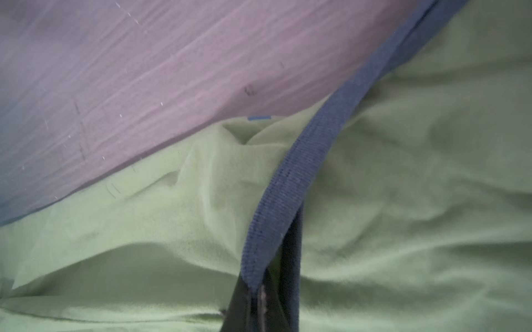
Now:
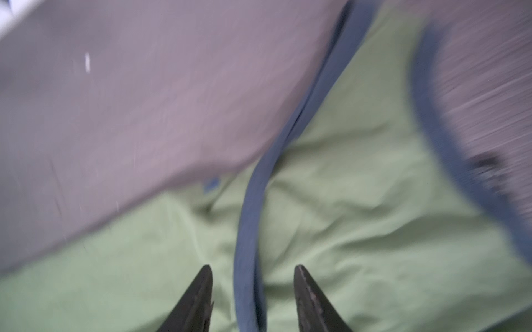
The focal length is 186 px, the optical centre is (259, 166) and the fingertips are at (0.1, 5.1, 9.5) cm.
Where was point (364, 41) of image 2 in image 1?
out of view
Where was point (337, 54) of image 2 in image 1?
out of view
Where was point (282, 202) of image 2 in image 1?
[365, 166]
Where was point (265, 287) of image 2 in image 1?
[312, 280]
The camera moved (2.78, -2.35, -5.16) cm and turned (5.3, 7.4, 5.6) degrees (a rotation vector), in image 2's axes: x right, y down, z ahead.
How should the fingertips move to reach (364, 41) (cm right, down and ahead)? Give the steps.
In image 1: out of view, so can't triangulate
Depth ≈ 16.3 cm
Right of the camera ≈ 9.2 cm
Down from the camera ≈ -10.3 cm
From the fingertips = (right, down, depth) − fingertips = (9.2, -10.3, 16.3) − (0.1, 5.1, 9.5) = (9.1, -15.4, 6.8) cm
Between the fingers? no
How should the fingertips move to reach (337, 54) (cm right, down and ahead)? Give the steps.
In image 1: out of view, so can't triangulate
Depth ≈ 16.2 cm
Right of the camera ≈ 6.8 cm
Down from the camera ≈ -9.2 cm
From the fingertips = (right, down, depth) − fingertips = (6.8, -9.2, 16.2) − (0.1, 5.1, 9.5) = (6.7, -14.3, 6.7) cm
Between the fingers? no
